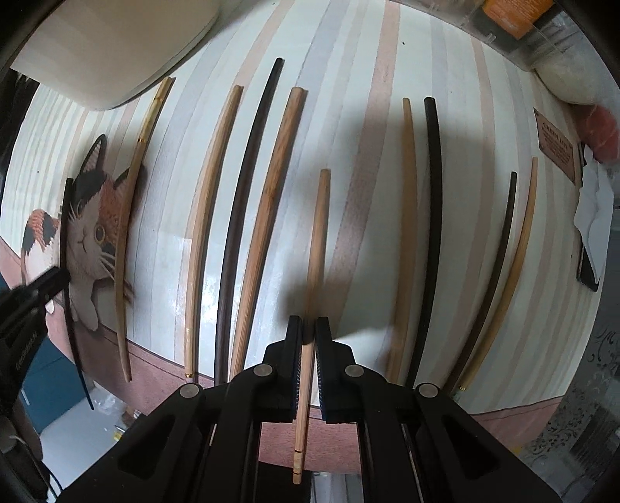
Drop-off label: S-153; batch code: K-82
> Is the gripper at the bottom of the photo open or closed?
Closed on a stick
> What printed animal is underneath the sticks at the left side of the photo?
A cat
> Estimate the distance from the camera to the striped mat @ [348, 163]. Give it in cm. Number only.
11.2
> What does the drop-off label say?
S-153
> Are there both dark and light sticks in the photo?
Yes, some of the sticks are dark and others are light.
> What's the camera depth reading for the point at [489, 185] in cm? Number only.
10.3
